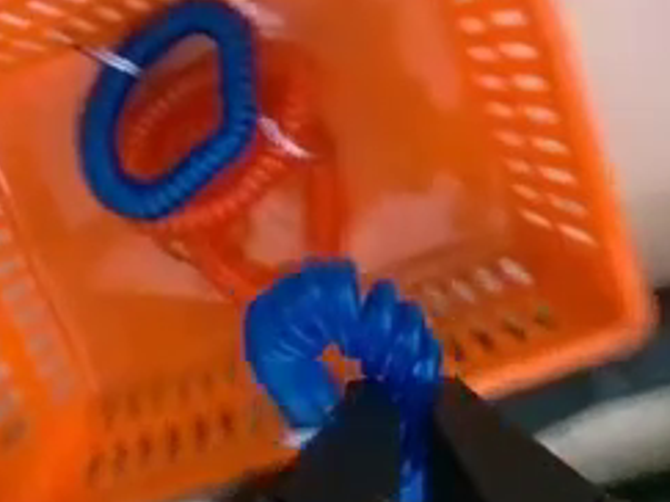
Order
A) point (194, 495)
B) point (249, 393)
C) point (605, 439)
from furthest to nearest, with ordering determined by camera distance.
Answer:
point (605, 439) > point (249, 393) > point (194, 495)

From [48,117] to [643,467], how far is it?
0.615ft

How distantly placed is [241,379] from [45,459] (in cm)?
5.2

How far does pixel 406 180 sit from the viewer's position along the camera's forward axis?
233mm

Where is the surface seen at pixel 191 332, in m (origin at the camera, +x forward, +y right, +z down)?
(0.244, -0.039, 0.022)

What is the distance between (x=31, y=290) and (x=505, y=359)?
0.124 m

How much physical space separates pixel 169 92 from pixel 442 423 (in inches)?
5.75

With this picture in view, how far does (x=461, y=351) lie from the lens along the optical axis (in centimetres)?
20.4

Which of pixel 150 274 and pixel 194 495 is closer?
pixel 194 495

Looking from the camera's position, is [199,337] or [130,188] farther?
[199,337]

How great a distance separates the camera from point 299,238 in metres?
0.235

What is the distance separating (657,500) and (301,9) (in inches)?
6.50

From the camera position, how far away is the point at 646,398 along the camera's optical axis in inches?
9.69

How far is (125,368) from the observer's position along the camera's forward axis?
246 mm

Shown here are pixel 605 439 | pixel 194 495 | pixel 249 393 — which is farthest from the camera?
pixel 605 439

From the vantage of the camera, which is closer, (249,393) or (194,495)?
(194,495)

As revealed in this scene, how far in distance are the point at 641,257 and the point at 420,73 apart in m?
0.077

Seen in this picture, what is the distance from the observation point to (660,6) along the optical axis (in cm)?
22.6

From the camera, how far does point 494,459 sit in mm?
83

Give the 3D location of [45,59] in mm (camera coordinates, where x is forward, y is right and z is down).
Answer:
(225, -72, -47)

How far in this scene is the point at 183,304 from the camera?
0.795 feet

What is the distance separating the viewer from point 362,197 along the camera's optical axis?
0.235 m

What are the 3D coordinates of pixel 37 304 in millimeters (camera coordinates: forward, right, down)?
(236, -78, 14)
